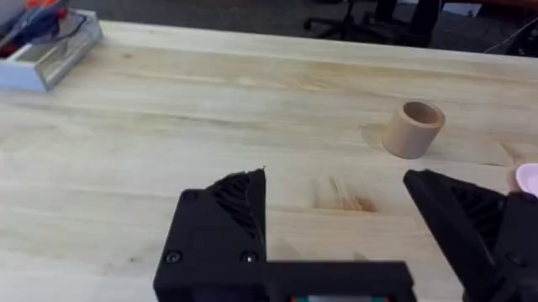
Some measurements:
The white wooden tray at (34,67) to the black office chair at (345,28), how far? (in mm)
2302 mm.
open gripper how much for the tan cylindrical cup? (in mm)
56 mm.
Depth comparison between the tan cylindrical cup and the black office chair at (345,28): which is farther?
The black office chair.
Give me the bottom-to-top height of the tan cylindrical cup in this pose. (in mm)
58 mm.
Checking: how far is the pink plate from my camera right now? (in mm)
391 mm.
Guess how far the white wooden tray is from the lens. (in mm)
424 mm.
